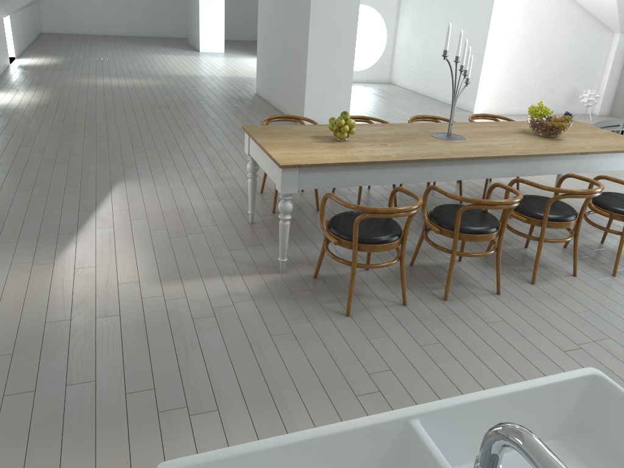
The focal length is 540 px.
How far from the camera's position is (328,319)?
3223 mm

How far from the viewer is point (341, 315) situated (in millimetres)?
3270

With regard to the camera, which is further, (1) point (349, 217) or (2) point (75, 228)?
(2) point (75, 228)

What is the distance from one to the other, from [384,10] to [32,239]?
31.8ft

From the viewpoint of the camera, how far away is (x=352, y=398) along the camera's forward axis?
261cm

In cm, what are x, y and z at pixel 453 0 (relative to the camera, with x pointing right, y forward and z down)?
(259, 994, -399)

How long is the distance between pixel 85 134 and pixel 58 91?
2875 millimetres

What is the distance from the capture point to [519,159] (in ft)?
13.2

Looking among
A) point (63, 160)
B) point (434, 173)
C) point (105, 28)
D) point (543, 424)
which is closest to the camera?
point (543, 424)

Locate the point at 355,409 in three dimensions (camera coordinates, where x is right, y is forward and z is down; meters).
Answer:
(0.21, 2.54, 0.90)

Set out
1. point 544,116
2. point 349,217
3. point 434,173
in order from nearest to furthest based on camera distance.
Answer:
point 349,217 → point 434,173 → point 544,116

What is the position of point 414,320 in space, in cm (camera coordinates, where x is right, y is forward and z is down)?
(62, 328, 62)

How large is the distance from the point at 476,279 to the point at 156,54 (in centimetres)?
1257

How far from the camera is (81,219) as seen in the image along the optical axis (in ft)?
14.2

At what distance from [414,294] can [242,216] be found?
1.71 metres

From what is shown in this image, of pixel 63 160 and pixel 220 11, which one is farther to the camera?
pixel 220 11

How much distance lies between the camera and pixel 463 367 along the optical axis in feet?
9.49

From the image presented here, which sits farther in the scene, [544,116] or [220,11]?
[220,11]

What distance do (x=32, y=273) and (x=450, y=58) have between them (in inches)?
341

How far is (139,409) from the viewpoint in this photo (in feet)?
8.02

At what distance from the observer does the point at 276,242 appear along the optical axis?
4.16 metres

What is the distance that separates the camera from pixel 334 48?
7.41m

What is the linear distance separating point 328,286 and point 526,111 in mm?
7642
